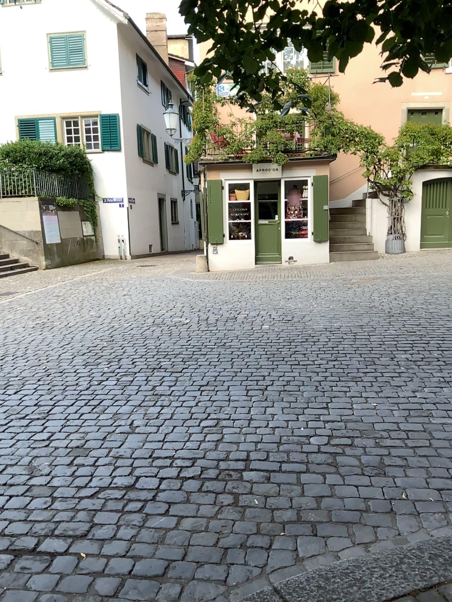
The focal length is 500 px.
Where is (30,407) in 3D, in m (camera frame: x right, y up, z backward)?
(-1.68, -0.92, -4.29)

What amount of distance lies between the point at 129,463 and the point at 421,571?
1.87m

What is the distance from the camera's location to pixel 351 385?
446 centimetres

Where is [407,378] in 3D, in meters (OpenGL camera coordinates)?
(1.64, -0.72, -4.53)

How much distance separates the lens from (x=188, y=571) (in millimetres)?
2246

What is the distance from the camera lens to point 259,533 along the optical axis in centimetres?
249

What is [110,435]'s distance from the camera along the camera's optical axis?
3.69m

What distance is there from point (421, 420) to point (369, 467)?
2.73 ft

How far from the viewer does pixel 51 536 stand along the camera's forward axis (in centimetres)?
255

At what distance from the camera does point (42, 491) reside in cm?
297

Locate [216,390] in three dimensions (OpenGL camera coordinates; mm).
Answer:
(-93, -823, -4512)

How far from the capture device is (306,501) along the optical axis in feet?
9.08

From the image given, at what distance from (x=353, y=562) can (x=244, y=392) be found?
2336 millimetres

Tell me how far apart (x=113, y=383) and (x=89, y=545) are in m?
2.40

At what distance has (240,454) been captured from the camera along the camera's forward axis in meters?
3.34

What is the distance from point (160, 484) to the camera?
2.99 meters
